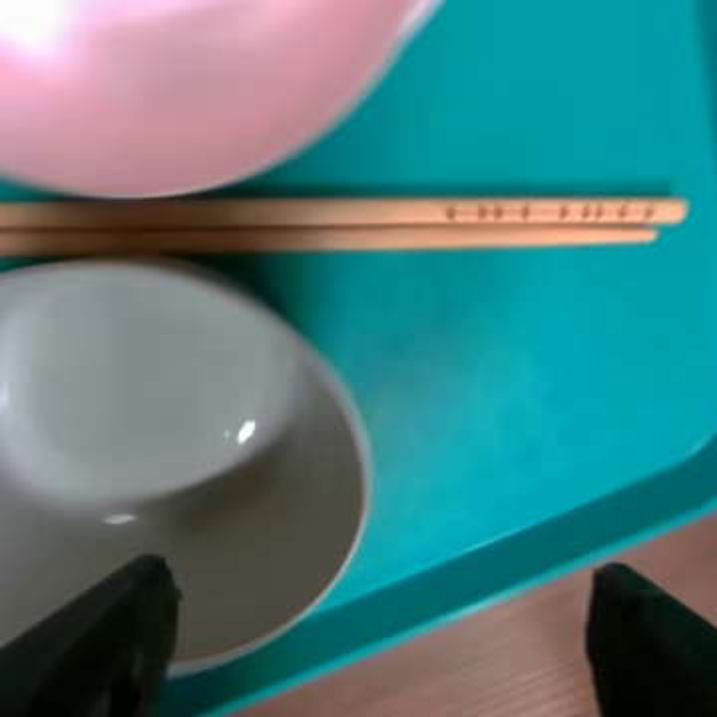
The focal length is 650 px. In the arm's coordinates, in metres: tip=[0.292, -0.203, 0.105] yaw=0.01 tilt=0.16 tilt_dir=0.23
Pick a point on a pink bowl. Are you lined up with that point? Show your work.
Pink bowl: at (100, 98)
Going straight down, the gripper lands at: (325, 320)
Gap right in the picture ~ -0.052 m
Gap up in the picture ~ 0.065 m
Picture right, in the arm's axes = (cos(yaw), sin(yaw)) = (cos(0.01), sin(0.01)) = (1.000, 0.010)
Picture up, in the arm's axes = (-sin(yaw), cos(yaw)) = (-0.010, 1.000)
Move = gap right * picture right + gap up * picture up = -0.052 * (1.000, 0.010) + 0.065 * (-0.010, 1.000) = (-0.053, 0.064) m
Goal = tip + move = (0.292, -0.203) + (-0.053, 0.064) = (0.239, -0.139) m
Length of the move = sqrt((-0.053)**2 + 0.064**2) = 0.083 m
Lined up (within 0.02 m)? 0.083 >= 0.02, so no
